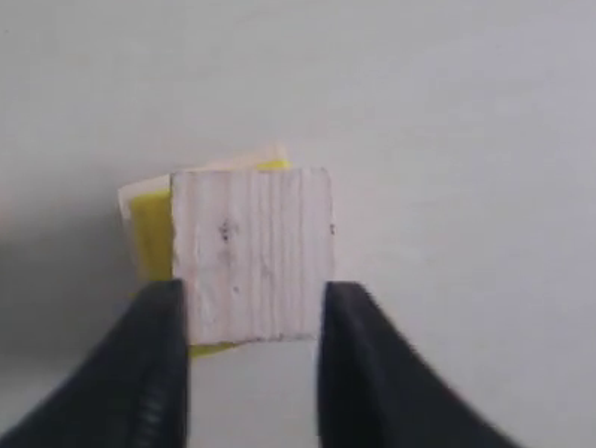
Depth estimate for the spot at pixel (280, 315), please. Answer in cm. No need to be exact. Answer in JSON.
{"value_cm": 21}
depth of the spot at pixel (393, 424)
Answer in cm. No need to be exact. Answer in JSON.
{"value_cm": 8}
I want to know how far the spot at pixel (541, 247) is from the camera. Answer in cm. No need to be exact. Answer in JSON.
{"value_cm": 42}
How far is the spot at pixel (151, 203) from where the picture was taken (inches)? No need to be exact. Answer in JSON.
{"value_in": 10}
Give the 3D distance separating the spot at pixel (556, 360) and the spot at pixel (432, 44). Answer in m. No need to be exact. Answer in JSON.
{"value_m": 0.19}
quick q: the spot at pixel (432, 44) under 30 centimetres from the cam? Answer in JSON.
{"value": false}
